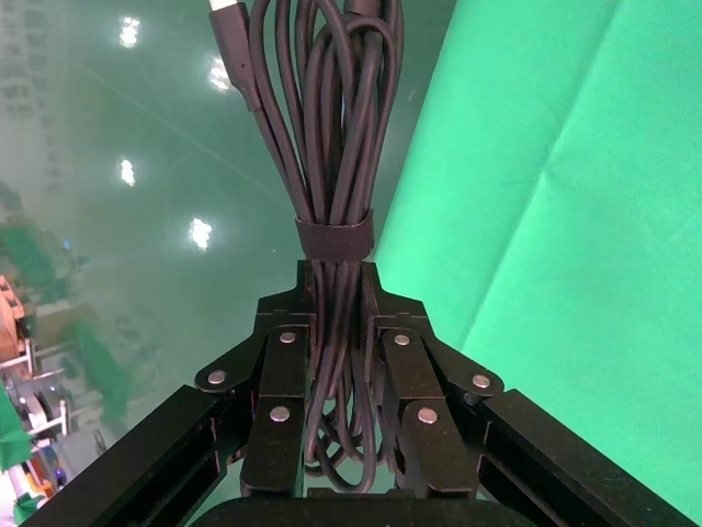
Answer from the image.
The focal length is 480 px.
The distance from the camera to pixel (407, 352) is 11.7 cm.
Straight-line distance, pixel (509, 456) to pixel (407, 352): 3.1 cm.
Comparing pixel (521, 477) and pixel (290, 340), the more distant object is pixel (290, 340).
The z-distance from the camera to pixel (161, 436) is 8.7 cm.
